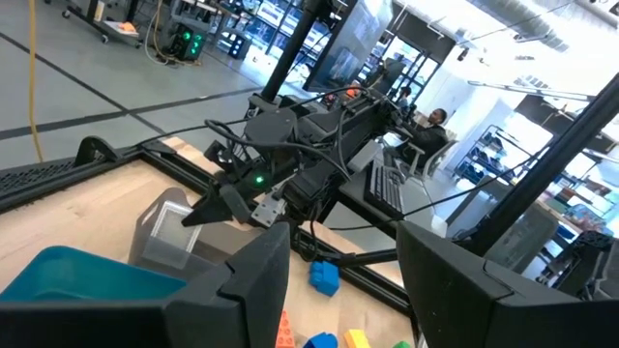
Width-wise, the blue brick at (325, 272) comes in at 0.062 m.
